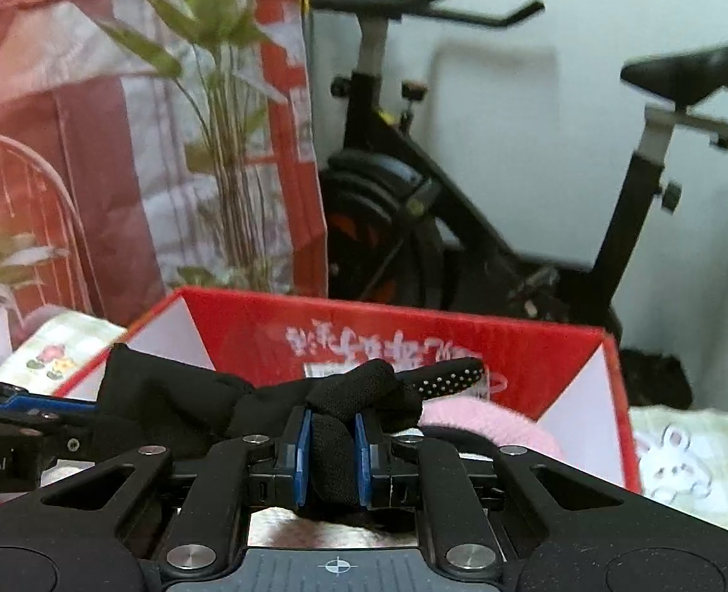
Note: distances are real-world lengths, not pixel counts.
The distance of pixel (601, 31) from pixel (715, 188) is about 44 centimetres.
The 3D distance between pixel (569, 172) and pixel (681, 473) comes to 89 centimetres.
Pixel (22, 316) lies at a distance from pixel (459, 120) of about 106 centimetres.
